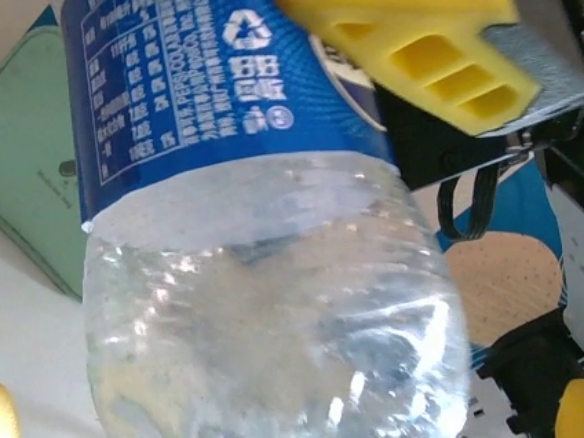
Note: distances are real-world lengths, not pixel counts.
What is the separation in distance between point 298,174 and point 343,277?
17mm

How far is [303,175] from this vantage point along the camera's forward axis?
0.263 feet

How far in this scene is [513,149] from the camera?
0.15 metres

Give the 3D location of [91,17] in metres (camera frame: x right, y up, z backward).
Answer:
(-0.033, 0.033, -0.087)

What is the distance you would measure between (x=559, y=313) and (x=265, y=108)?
429 mm

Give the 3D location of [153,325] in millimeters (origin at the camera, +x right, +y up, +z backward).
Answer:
(-22, -17, -87)

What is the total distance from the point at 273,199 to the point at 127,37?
34 mm

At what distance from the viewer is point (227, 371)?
8.5cm

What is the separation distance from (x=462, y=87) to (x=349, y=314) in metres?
0.05

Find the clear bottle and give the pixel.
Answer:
(249, 294)

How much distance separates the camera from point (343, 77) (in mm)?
92

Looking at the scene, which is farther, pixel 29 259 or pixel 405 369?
pixel 29 259

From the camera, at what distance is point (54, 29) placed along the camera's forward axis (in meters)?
0.52

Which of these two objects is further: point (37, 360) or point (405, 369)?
point (37, 360)

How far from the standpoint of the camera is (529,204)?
0.68m

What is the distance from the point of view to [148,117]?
7.8cm

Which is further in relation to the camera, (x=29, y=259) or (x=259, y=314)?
(x=29, y=259)

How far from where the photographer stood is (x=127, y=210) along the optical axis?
8.1 centimetres
